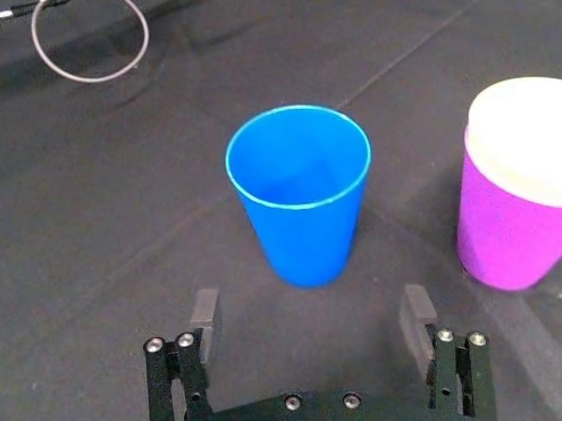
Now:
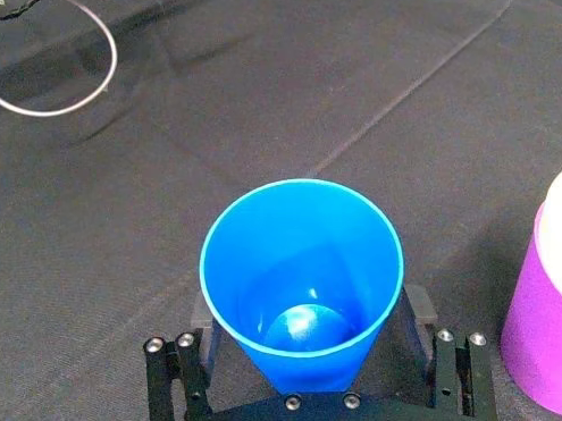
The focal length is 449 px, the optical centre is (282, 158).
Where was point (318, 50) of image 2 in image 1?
[317, 32]
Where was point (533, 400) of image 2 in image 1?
[479, 280]
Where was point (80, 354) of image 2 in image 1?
[126, 258]
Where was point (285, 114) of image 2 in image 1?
[289, 83]
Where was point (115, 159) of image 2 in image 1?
[146, 120]
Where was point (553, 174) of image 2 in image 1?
hidden
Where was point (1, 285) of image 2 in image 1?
[60, 212]
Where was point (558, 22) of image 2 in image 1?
[526, 5]
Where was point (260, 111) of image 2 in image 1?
[268, 81]
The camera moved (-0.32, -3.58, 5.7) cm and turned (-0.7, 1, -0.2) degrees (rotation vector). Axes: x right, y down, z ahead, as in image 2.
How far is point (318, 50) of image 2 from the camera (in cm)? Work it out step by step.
In image 1: (317, 32)
Lens distortion: small
Without the rotation = (317, 32) rotated by (0.7, -1, 0.2) degrees = (310, 26)
Disparity in y = 26 − 50 = -24 px
Pixels from centre = 26 − 158 = -132 px
Depth = (focal length × move down − pixels from centre × move ahead) / disparity = (449 × (-3.58) − (-132) × 5.7) / (-24) = (-1607.42 − (-752.4)) / (-24) = -855.02 / (-24) = 35.6 cm
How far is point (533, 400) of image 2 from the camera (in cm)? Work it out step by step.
In image 1: (479, 280)
Lens distortion: small
Without the rotation = (479, 280) rotated by (0.7, -1, 0.2) degrees = (469, 274)
Disparity in y = 274 − 400 = -126 px
Pixels from centre = 274 − 158 = 116 px
Depth = (focal length × move down − pixels from centre × move ahead) / disparity = (449 × (-3.58) − 116 × 5.7) / (-126) = (-1607.42 − 661.2) / (-126) = -2268.62 / (-126) = 18.0 cm
